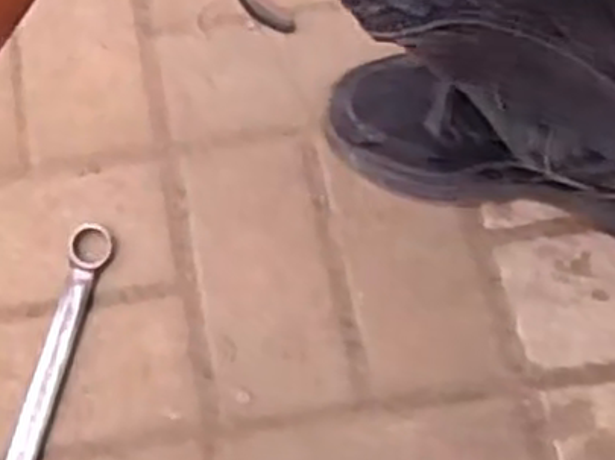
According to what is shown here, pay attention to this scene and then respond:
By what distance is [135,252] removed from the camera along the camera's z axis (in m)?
0.712

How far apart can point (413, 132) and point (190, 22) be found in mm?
194

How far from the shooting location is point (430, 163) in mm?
709

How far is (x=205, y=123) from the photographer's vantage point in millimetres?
751

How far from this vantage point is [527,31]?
40.1cm

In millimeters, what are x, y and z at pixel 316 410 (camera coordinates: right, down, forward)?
(4, 115, 689)

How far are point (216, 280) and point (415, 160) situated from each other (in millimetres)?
155

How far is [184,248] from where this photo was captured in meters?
0.717

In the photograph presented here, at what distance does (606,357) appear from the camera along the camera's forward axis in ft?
2.340

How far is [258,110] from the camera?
2.490 ft

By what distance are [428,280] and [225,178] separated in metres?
0.154

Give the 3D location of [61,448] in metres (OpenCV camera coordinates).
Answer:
(-0.156, 0.139, 0.664)

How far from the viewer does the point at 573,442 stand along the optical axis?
0.694m

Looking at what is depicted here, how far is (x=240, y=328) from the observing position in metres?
0.703

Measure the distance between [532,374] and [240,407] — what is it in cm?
18.6

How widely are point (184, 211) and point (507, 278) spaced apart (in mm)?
220

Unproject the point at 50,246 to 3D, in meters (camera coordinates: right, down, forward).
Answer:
(-0.176, 0.012, 0.709)

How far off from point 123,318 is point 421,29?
0.370 m
